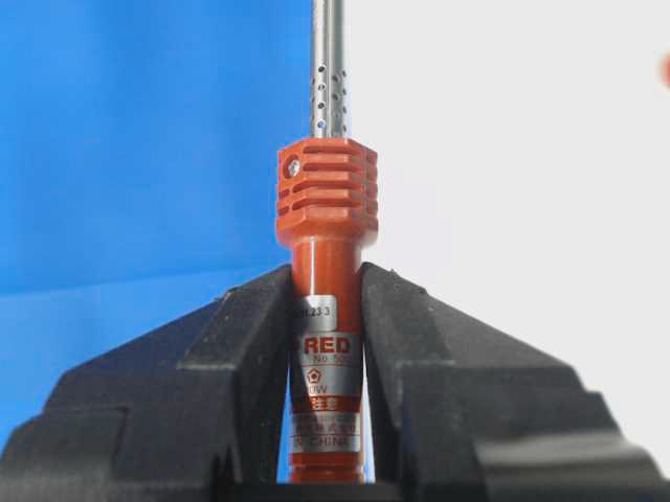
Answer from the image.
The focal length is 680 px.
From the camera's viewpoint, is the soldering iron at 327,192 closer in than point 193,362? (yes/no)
no
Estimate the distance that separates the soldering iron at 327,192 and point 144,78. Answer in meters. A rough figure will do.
Straight line: 0.16 m.
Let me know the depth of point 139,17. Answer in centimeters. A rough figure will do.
It's roughly 29 cm from the lens.
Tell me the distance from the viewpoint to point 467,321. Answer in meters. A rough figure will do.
Its depth is about 0.11 m.
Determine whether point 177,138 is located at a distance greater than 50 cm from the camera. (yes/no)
no
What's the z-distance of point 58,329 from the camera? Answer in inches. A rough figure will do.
About 11 in.
